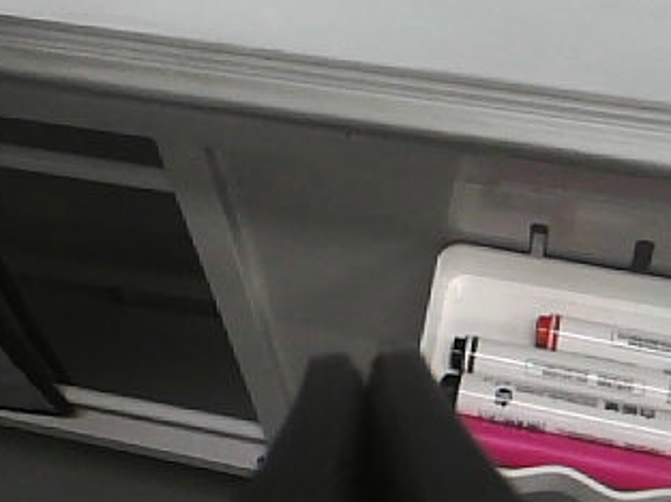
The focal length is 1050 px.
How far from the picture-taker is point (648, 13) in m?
0.27

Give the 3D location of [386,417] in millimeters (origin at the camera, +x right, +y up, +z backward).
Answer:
(5, -15, -98)

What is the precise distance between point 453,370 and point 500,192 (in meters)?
0.07

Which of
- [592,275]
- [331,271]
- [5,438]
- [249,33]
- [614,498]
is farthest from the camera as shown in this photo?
[5,438]

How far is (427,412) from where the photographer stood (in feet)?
0.32

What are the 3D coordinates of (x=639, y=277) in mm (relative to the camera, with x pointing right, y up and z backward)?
(119, -10, -409)

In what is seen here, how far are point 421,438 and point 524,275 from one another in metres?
0.34

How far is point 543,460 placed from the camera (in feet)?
1.29

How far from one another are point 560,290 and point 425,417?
33.3 cm

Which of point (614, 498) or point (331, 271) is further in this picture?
point (331, 271)

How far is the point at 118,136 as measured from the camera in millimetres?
416

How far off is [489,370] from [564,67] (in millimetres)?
158

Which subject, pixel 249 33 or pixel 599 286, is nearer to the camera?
pixel 249 33

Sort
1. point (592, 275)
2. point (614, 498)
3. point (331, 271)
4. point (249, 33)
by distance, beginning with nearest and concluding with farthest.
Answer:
point (249, 33) < point (614, 498) < point (592, 275) < point (331, 271)

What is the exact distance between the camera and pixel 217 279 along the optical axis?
19.02 inches

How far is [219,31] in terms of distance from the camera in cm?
30.7

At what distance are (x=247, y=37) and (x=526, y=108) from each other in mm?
84

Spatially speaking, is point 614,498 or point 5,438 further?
point 5,438

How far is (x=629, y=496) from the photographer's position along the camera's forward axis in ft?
1.25

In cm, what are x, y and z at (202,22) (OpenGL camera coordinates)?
(-3.9, 6.7, -30.7)

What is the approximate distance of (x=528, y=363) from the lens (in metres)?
0.41

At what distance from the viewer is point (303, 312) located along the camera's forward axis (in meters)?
0.50

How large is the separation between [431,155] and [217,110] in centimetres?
6.6
